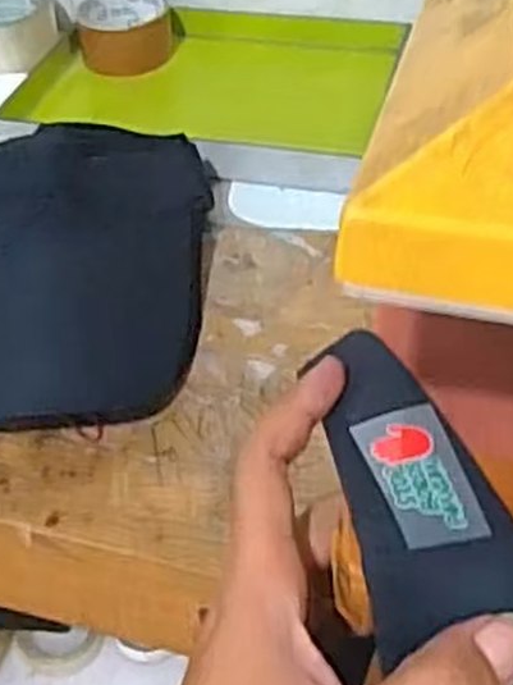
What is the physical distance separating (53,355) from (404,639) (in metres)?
0.313

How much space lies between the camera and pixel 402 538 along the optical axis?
31.2cm

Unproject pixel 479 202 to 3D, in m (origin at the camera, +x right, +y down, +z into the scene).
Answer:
(0.053, -0.034, 0.240)

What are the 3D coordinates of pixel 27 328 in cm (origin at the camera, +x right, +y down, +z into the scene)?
(-13.2, -0.8, 56.2)

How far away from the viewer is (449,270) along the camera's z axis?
0.793 feet

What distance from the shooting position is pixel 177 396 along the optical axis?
573 millimetres

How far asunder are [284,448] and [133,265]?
9.62 inches

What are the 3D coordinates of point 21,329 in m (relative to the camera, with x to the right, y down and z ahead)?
(-0.135, -0.008, 0.562)

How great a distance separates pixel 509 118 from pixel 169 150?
40.2cm

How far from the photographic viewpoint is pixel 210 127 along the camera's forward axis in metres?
0.908

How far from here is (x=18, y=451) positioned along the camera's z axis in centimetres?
54.5

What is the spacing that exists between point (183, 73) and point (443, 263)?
68.9 centimetres

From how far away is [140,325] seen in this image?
57.1cm

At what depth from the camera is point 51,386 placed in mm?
562

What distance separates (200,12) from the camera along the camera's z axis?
865mm

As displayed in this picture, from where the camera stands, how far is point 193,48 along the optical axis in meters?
0.877

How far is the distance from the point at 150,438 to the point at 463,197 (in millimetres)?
340
